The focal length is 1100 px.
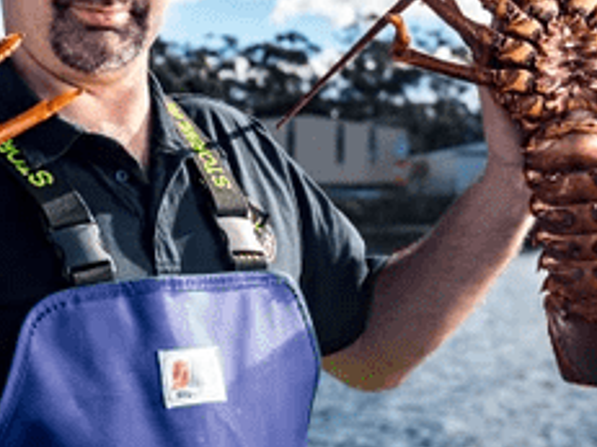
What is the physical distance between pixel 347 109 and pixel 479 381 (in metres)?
47.3

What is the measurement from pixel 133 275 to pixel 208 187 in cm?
32

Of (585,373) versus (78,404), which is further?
(585,373)

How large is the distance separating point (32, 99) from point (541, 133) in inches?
50.4

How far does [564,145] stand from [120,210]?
1.13m

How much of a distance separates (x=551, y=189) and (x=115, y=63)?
3.82ft

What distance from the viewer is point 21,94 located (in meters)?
2.70

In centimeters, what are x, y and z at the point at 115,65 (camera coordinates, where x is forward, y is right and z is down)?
(270, -45, -39)

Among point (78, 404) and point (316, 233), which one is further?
point (316, 233)

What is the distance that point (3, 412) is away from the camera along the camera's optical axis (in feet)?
7.47

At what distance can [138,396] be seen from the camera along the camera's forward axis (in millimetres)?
2443

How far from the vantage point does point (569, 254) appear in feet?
10.0

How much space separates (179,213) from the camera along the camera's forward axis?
2.75 meters

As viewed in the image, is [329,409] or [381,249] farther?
[381,249]

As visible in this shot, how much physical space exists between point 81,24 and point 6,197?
1.55ft

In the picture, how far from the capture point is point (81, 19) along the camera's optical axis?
2643mm

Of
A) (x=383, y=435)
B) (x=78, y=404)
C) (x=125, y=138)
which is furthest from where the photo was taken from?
(x=383, y=435)

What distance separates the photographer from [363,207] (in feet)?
184

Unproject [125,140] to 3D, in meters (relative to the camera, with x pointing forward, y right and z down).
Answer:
(2.80, -0.44, -0.21)

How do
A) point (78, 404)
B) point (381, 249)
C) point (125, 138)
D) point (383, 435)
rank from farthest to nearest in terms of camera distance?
point (381, 249)
point (383, 435)
point (125, 138)
point (78, 404)

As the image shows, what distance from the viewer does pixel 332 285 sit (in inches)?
126

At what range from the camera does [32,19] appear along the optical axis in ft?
8.80

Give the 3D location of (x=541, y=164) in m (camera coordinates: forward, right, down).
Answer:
(2.95, 0.60, -0.15)
